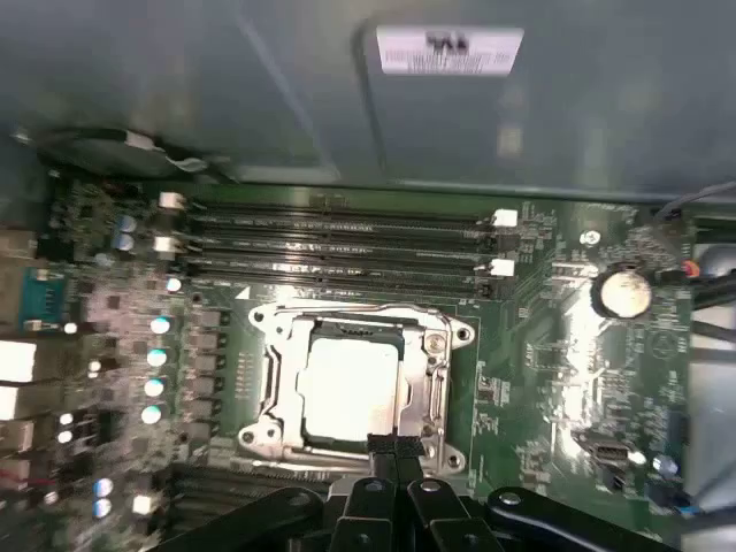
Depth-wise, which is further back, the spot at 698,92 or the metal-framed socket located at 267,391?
metal-framed socket located at 267,391
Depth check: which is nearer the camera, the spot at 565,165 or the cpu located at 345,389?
spot at 565,165
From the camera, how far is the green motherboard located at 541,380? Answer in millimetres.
200
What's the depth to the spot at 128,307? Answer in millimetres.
223
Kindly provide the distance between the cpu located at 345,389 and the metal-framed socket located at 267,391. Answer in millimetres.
37
